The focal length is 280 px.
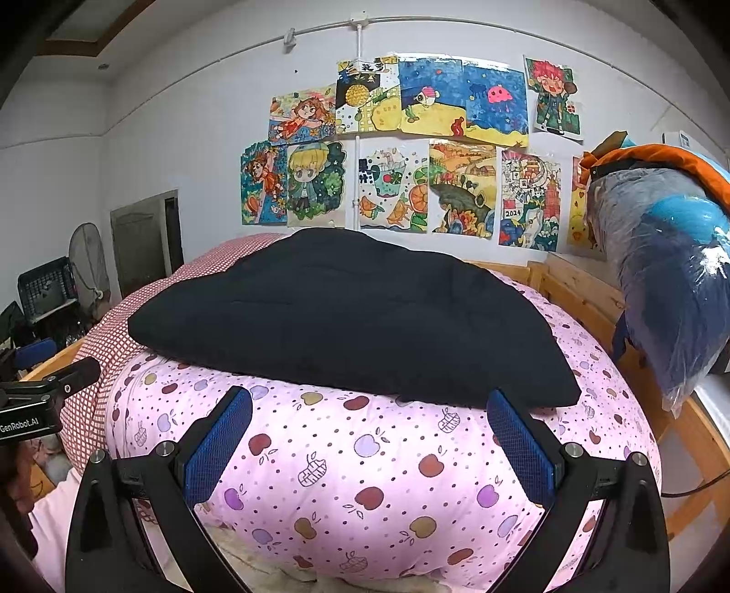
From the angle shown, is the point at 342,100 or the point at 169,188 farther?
the point at 169,188

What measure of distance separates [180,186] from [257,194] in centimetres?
55.3

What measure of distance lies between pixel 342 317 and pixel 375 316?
0.03 meters

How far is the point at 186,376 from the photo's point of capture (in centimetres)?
26.2

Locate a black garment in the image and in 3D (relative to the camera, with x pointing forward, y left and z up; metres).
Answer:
(346,319), at (0.232, 0.017, -0.010)

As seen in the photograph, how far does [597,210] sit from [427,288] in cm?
56.3

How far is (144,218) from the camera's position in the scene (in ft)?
4.11

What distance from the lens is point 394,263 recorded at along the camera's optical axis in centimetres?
31.9

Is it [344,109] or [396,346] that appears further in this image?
[344,109]

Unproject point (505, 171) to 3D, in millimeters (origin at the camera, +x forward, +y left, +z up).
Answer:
(862, -510, 506)

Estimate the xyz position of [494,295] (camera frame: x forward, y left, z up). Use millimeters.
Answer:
(315, -154, 15)

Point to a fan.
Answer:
(88, 265)

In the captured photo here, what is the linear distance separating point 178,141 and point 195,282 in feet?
4.60

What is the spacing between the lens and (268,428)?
0.661 ft

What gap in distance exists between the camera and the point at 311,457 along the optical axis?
7.31 inches

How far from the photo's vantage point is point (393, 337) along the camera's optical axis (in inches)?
8.84

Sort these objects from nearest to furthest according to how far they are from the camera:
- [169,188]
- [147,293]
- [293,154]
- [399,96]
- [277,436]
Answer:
1. [277,436]
2. [147,293]
3. [399,96]
4. [293,154]
5. [169,188]

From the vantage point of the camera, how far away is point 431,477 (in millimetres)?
175

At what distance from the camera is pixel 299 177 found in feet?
3.42
